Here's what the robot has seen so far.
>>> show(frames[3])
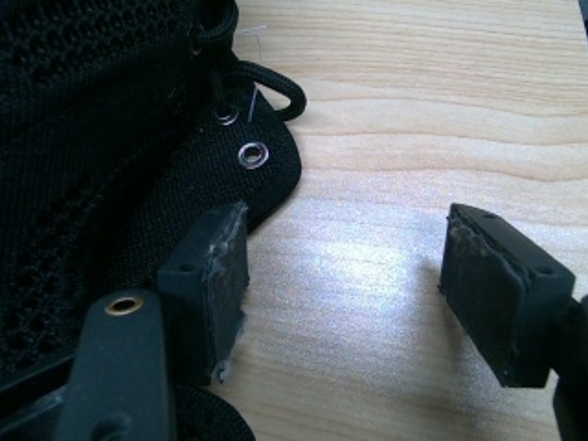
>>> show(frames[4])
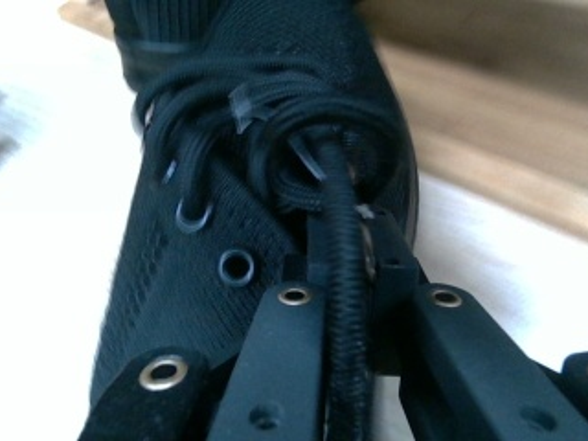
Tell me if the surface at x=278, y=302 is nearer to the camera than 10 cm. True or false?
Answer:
true
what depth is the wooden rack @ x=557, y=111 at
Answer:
In camera coordinates, the wooden rack @ x=557, y=111 has a depth of 21 cm.
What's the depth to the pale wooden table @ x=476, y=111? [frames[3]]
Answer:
The camera sees the pale wooden table @ x=476, y=111 at a depth of 13 cm.
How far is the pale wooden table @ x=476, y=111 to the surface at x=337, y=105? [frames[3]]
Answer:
From the pale wooden table @ x=476, y=111 to the surface at x=337, y=105 it is 5 cm.
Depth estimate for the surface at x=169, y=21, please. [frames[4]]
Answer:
The z-distance from the camera to the surface at x=169, y=21 is 20 cm.
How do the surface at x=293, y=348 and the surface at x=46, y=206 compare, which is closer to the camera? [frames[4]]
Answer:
Of the surface at x=293, y=348 and the surface at x=46, y=206, nearest the camera position is the surface at x=293, y=348.
